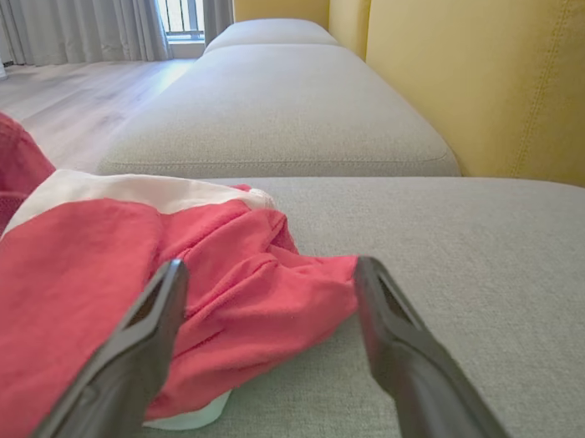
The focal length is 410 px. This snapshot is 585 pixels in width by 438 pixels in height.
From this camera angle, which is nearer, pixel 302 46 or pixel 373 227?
pixel 373 227

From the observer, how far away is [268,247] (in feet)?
0.751

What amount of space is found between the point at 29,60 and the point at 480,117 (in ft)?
13.208

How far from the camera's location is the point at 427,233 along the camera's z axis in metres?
0.323

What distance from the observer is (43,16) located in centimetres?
331.8

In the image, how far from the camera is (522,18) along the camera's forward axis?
52.9 cm

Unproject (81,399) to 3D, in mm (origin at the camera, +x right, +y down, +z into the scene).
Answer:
(-35, 30, 65)

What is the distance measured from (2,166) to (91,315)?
99 mm

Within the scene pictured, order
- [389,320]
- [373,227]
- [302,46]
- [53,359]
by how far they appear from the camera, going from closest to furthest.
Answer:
[389,320] → [53,359] → [373,227] → [302,46]

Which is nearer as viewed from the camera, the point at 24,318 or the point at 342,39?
the point at 24,318

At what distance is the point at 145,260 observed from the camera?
17.6cm

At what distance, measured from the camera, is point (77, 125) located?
6.220 ft

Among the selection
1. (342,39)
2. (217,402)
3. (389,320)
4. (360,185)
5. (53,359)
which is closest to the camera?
(389,320)

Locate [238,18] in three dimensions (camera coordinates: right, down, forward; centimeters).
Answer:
(-34.6, -127.6, 265.1)

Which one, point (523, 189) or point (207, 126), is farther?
point (207, 126)

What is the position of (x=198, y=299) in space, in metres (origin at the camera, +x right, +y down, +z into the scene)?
(-0.043, 0.037, 0.184)

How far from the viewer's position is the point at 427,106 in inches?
32.60

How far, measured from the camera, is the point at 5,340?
0.132m

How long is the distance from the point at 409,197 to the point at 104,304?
0.304 meters

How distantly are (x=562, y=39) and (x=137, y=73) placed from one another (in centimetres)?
303.4

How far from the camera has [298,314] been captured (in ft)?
0.600

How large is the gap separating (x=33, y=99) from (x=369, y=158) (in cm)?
246.6

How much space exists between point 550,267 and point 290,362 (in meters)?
0.202
